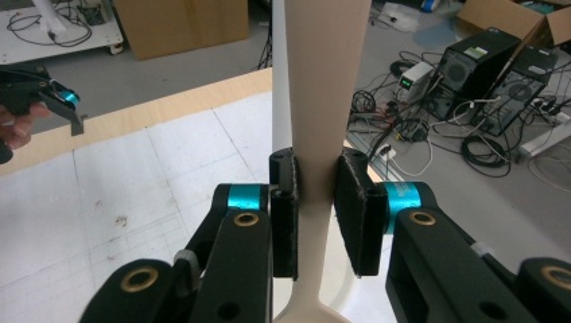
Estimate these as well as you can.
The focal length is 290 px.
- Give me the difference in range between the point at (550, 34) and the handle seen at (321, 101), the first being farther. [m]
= 1.82
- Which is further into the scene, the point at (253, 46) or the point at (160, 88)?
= point at (253, 46)
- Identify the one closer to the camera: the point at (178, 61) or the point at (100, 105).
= point at (100, 105)
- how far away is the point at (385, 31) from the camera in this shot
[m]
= 2.24
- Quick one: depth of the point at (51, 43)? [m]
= 1.71
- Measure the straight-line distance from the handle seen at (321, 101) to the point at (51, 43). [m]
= 2.24
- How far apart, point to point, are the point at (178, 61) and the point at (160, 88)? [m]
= 0.27
